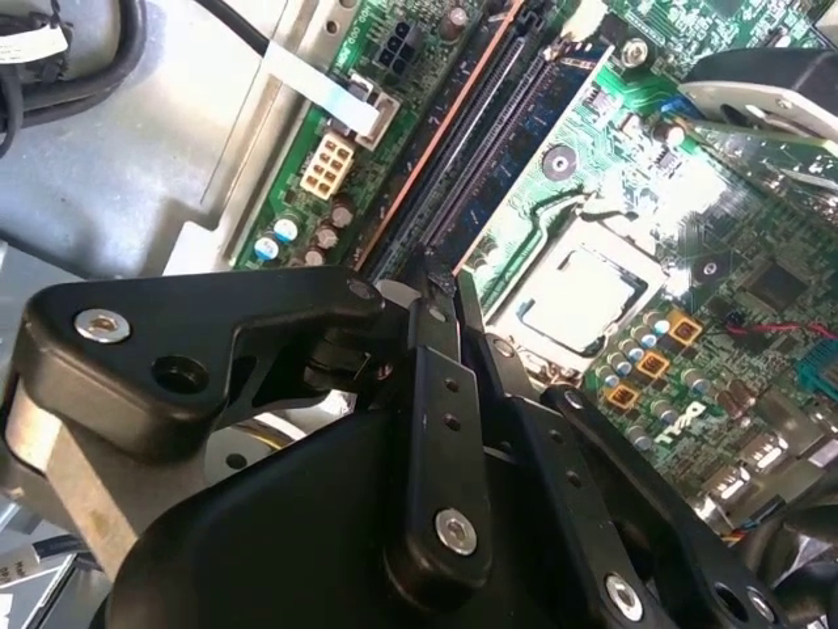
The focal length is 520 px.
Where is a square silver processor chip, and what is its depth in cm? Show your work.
Pixel: (589, 282)
Opposite edges: (532, 351), (626, 240)
Size in the image = sqrt((626 - 532)^2 + (351 - 240)^2) = 145 px
Physical size ≈ 5.5 cm
Distance = focal length * physical size / size in the image = 520 * 5.5 / 145 = 19.7 cm
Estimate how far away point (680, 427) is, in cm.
23.5
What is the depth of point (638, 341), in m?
0.207
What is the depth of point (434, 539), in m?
0.061
